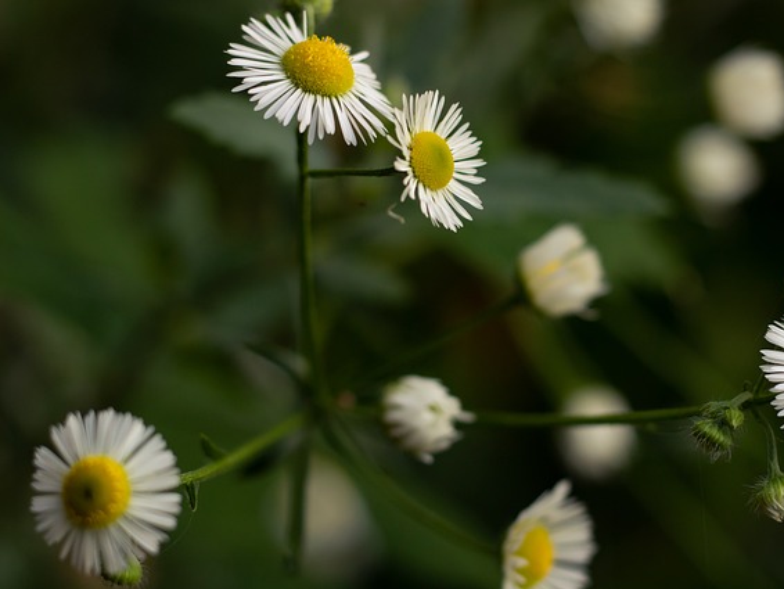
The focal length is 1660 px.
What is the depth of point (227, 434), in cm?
25.9
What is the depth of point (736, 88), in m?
0.27
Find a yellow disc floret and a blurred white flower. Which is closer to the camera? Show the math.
Yellow disc floret: at (96, 492), depth ≈ 14.8 cm
Blurred white flower: at (561, 272), depth ≈ 19.4 cm
Comparison: 14.8 < 19.4
Closer to the camera: yellow disc floret
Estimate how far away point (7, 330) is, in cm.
27.2
